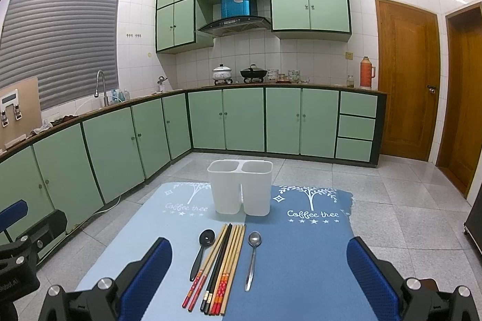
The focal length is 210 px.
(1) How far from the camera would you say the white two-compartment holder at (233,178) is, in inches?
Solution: 19.1 inches.
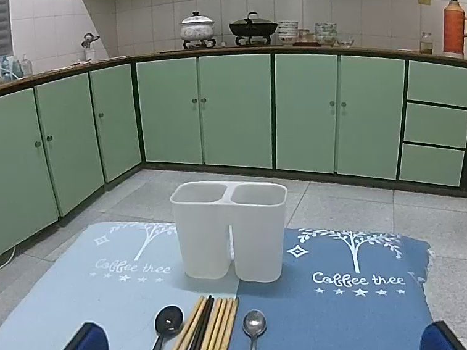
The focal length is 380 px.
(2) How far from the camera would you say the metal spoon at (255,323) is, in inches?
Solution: 17.5 inches.
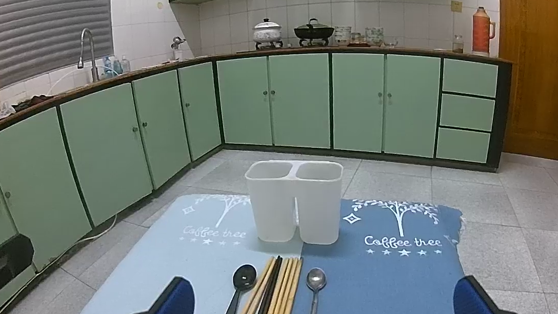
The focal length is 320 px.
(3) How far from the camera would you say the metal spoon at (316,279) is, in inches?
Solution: 17.4 inches.
